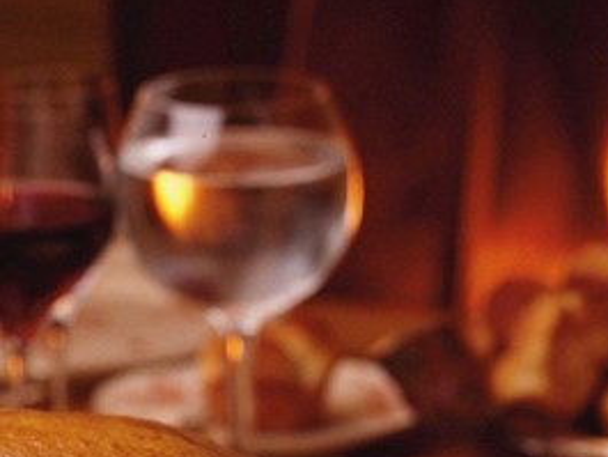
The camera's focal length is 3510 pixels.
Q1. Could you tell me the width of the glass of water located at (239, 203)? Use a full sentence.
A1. The width across the glass of water located at (239, 203) works out to 0.3 ft.

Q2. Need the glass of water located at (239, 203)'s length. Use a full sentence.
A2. Based on the photo, the length of the glass of water located at (239, 203) is estimated at 0.5 ft.

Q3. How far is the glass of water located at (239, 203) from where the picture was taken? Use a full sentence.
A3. The distance from the camera to the glass of water located at (239, 203) comes out to 5.2 ft.

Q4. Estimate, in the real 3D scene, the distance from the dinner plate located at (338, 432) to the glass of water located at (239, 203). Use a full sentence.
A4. The straight-line distance between the dinner plate located at (338, 432) and the glass of water located at (239, 203) is 0.6 ft.

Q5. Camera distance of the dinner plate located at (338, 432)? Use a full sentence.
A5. Looking through the camera, the dinner plate located at (338, 432) is about 5.6 ft away.

